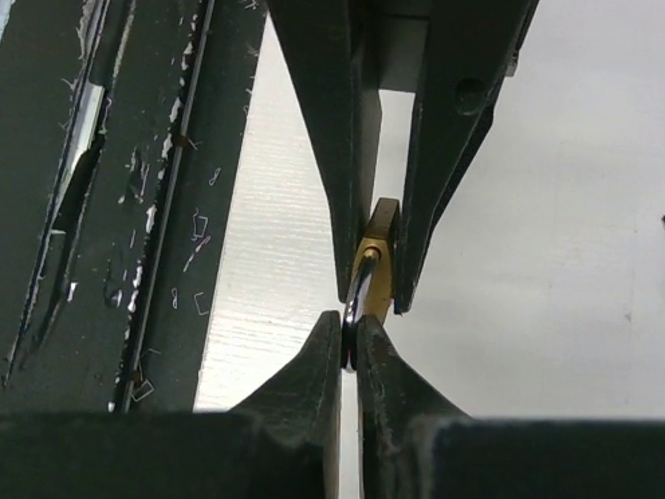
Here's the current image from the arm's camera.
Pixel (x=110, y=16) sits 34.3 centimeters from the camera.
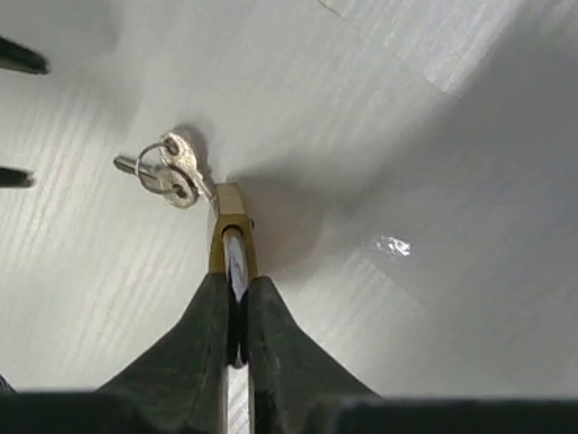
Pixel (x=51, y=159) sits 21.9 centimeters from the camera.
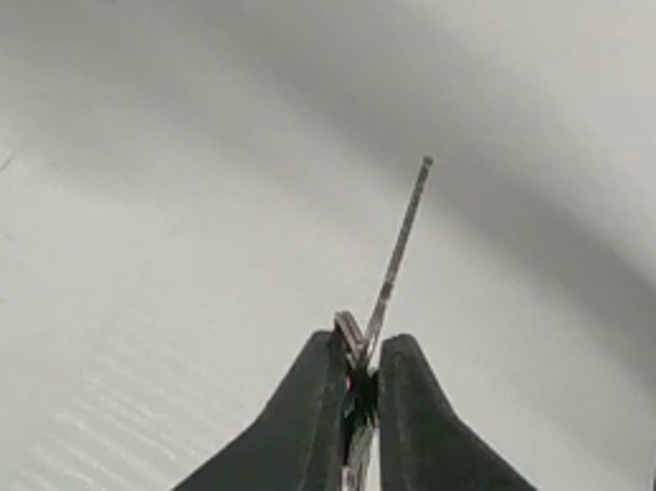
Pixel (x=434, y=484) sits 8.9 centimeters from the camera.
